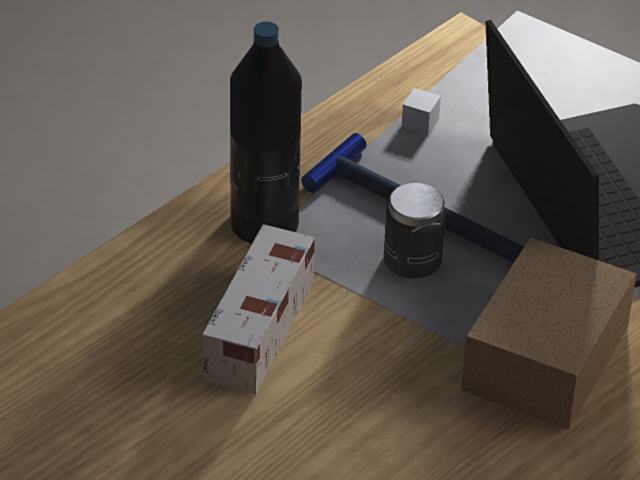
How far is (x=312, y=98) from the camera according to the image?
427.4cm

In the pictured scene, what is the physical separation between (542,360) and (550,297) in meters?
0.107

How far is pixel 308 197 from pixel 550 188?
32.2 cm

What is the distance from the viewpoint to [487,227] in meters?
2.903

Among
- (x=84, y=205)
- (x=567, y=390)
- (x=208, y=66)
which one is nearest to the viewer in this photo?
(x=567, y=390)

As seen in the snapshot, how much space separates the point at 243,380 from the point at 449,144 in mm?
534

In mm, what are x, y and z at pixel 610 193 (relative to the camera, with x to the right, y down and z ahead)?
(379, -61, 2940)

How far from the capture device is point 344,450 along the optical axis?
8.574ft

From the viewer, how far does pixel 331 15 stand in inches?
175.94

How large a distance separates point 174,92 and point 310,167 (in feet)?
4.372

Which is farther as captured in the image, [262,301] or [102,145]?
[102,145]

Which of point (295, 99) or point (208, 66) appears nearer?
point (295, 99)

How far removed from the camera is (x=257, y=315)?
8.738 ft

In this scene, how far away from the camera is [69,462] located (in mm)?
2590

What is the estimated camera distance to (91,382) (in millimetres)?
2684

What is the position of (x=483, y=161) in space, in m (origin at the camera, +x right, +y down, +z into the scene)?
(0.218, -0.105, 3.000)

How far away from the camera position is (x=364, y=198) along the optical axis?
2.940 metres
